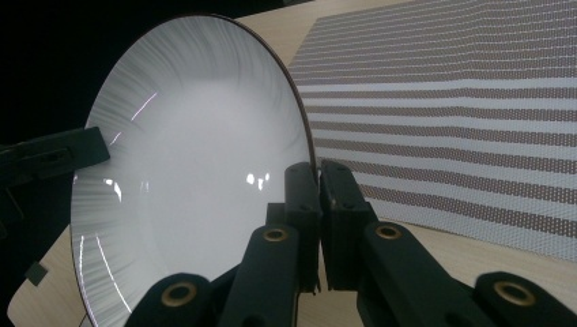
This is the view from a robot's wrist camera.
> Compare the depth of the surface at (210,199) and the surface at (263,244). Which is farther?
the surface at (210,199)
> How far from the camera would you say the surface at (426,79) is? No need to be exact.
about 30 cm
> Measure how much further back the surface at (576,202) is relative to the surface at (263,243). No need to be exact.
about 12 cm
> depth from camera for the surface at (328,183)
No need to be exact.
about 9 cm
